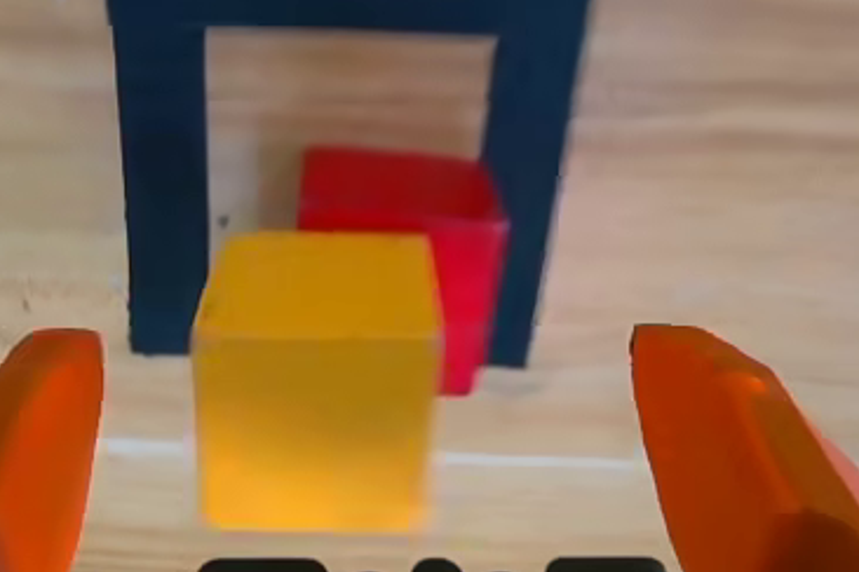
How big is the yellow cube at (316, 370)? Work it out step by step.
Physical span ≈ 5.3 cm
Edge pixels: (316, 233), (316, 528)
Apparent span = 528 - 233 = 295 px
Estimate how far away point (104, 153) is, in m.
0.21
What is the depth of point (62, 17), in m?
0.20
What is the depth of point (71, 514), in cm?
12.4
